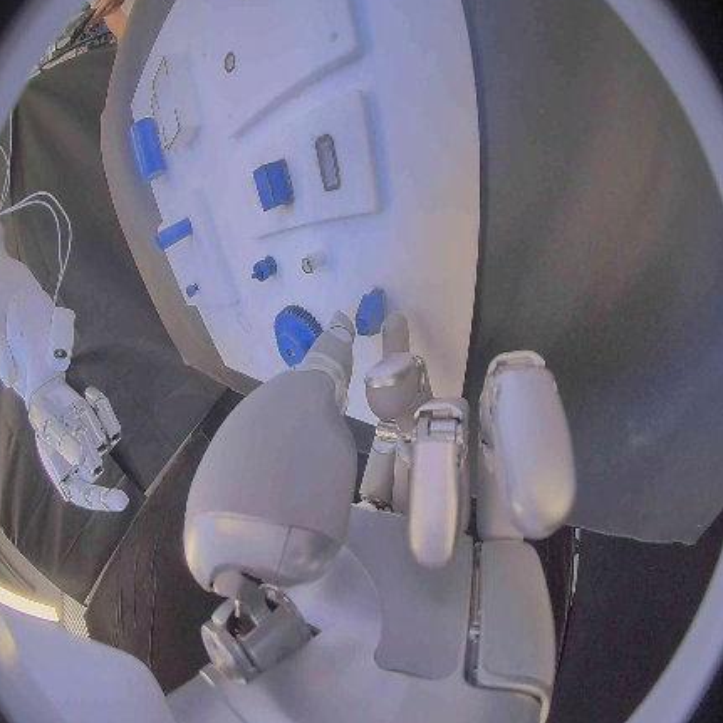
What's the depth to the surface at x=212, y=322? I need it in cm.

31.4

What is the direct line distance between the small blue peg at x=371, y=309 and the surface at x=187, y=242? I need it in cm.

23.7

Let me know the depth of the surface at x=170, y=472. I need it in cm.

88.6

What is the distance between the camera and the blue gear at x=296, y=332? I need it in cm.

19.0

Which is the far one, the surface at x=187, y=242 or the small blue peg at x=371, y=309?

surface at x=187, y=242

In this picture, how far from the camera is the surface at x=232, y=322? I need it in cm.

27.6

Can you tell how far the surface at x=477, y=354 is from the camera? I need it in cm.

14.3

